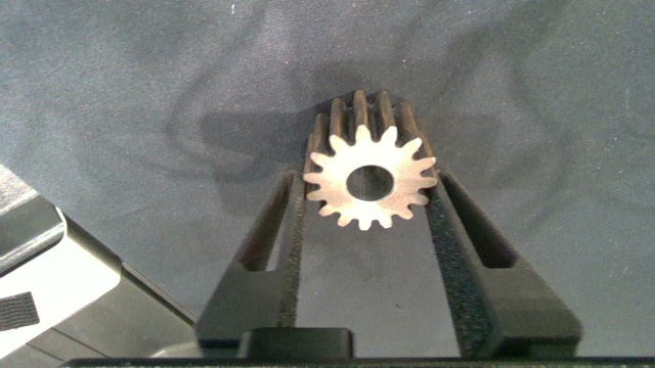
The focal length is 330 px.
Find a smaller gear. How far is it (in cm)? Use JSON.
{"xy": [366, 179], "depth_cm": 11.8}
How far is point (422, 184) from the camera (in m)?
0.105
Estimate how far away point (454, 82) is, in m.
0.110
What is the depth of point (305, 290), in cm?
18.8
